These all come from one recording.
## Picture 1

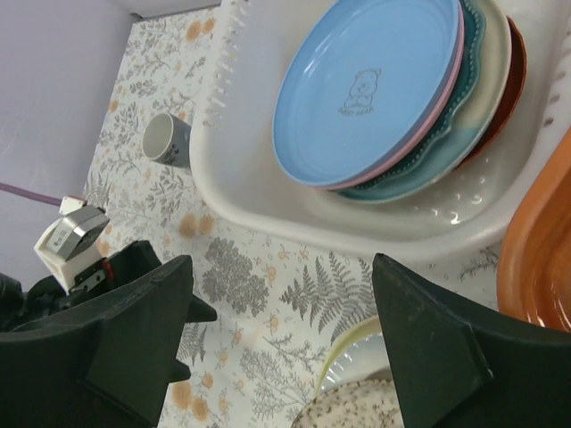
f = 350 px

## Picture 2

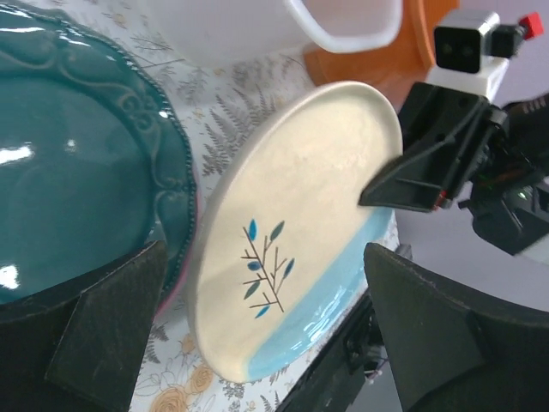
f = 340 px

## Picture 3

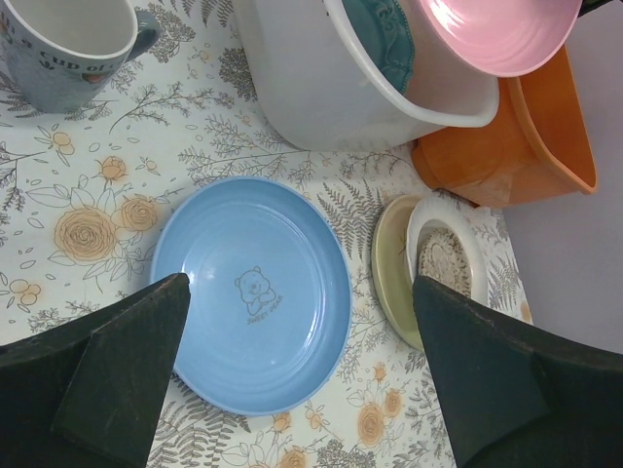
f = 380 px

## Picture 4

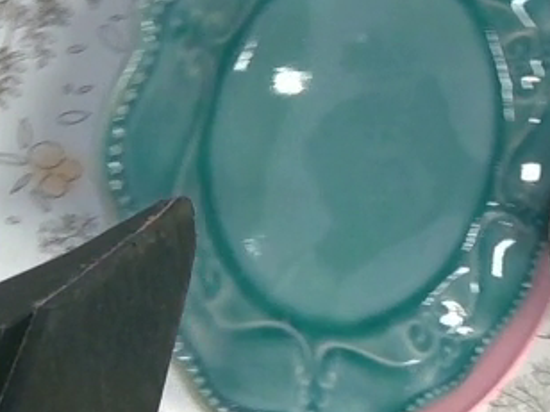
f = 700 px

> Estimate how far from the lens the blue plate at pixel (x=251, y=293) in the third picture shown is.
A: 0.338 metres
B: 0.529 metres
A
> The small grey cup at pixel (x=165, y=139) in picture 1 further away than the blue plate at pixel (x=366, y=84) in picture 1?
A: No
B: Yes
B
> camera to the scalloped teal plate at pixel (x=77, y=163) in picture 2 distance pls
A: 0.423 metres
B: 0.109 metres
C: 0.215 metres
C
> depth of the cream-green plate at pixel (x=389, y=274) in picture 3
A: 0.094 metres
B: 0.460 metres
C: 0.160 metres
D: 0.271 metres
B
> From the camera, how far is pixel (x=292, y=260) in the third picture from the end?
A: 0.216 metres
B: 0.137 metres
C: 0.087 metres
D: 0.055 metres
A
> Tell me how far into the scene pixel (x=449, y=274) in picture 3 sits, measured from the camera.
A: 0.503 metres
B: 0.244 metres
A
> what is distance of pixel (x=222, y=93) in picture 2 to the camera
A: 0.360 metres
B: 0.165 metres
A
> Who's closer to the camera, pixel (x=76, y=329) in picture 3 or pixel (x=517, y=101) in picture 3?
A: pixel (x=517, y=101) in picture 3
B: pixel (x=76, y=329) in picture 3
B
